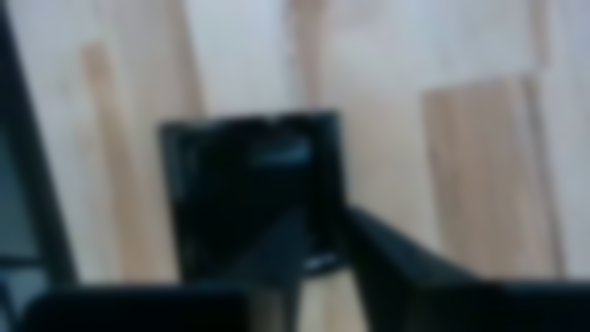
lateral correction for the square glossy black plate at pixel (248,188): Left
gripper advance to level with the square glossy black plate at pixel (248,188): 0.7cm
